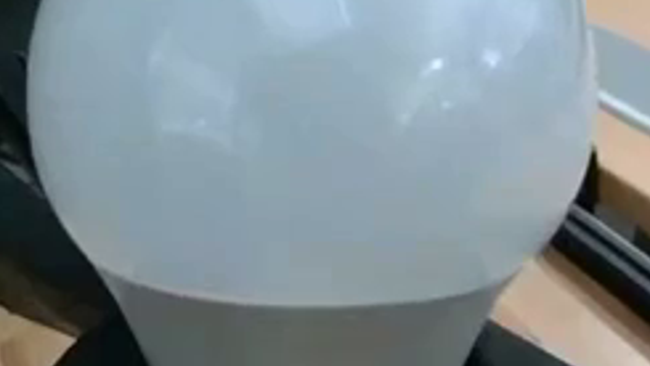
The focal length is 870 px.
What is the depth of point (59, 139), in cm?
7.9
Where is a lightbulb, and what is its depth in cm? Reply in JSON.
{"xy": [314, 62], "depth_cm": 6.9}
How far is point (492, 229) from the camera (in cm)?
7.4
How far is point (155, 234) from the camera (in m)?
0.075
